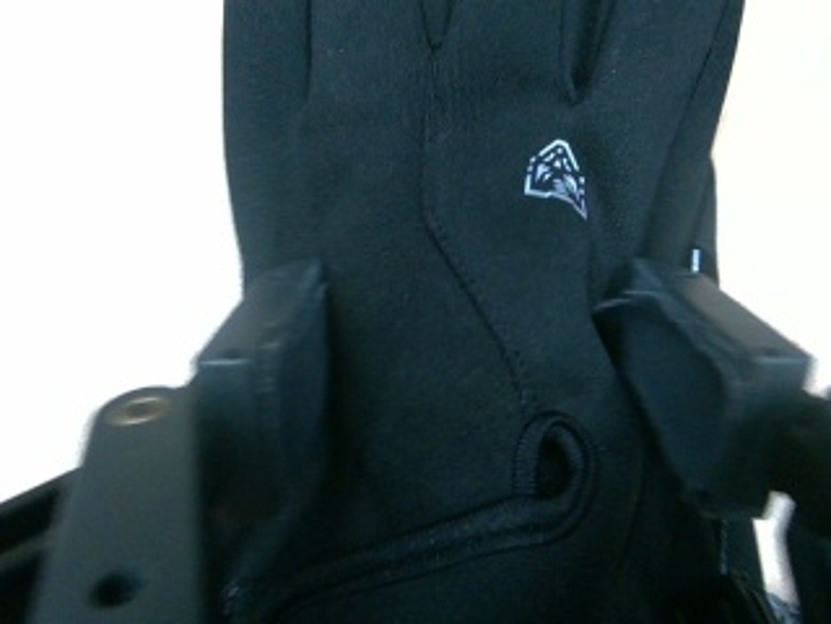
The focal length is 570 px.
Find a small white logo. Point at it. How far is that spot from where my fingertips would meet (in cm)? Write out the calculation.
Where the fingertips would meet: at (486, 322), depth ≈ 11.2 cm
Small white logo: at (551, 178), depth ≈ 10.0 cm
Ahead = object depth - fingertip depth = 10.0 - 11.2 = -1.2 cm
Right of the fingertips ≈ 1.1 cm
Down from the fingertips ≈ -2.6 cm
Distance = √(ahead² + right² + down²) = √((-1.2)² + 1.1² + (-2.6)²) = 3.1 cm
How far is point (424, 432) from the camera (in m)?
0.09
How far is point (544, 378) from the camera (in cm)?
9.2
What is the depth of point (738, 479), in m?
0.07
